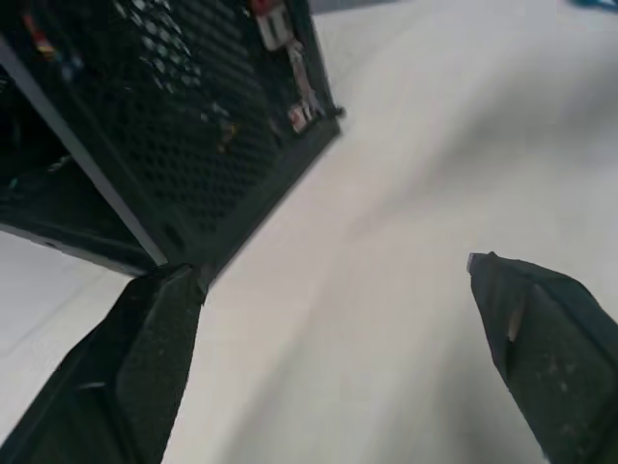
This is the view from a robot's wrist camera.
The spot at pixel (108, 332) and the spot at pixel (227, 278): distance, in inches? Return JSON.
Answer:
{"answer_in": 6.3}
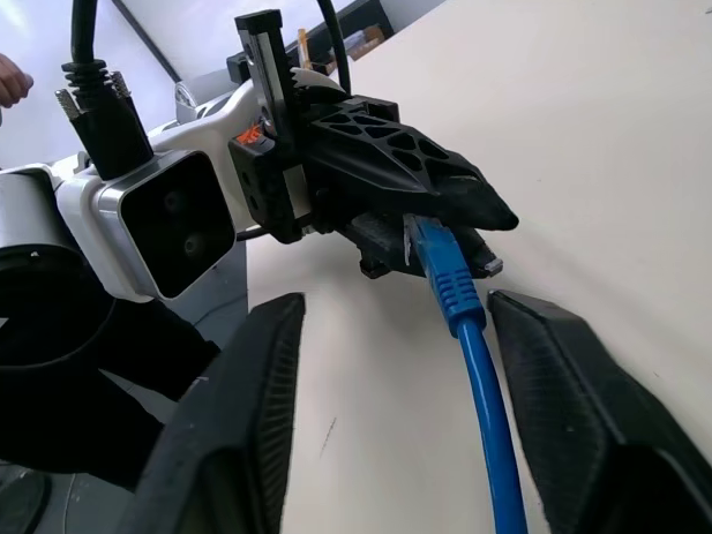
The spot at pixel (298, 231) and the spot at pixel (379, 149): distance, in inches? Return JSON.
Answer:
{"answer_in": 2.5}
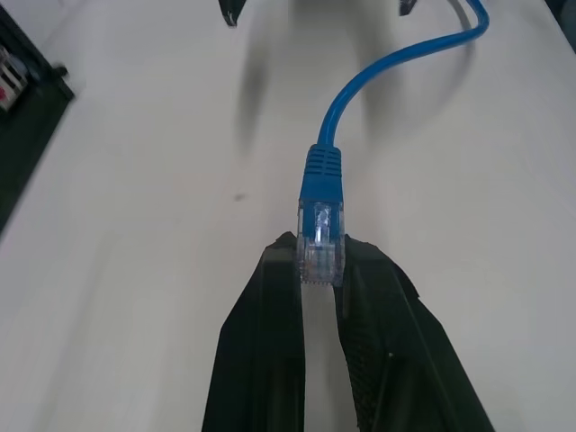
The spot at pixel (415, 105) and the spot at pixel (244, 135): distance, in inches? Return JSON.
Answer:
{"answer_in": 3.6}
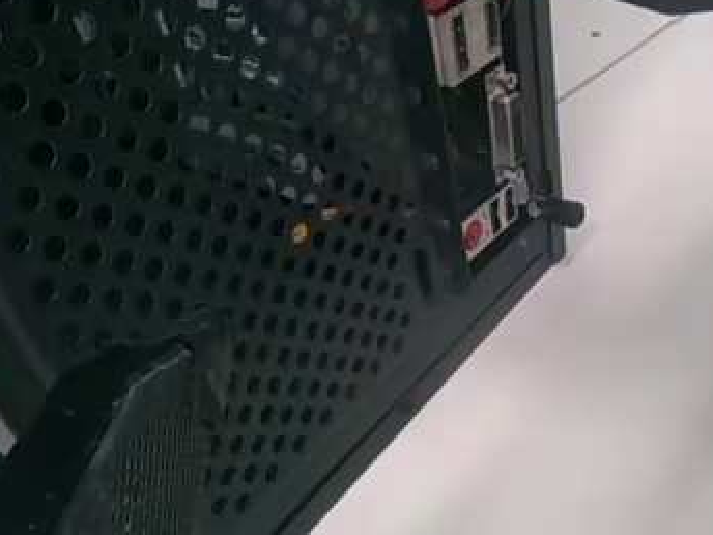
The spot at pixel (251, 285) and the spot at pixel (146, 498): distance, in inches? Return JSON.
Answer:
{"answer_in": 4.3}
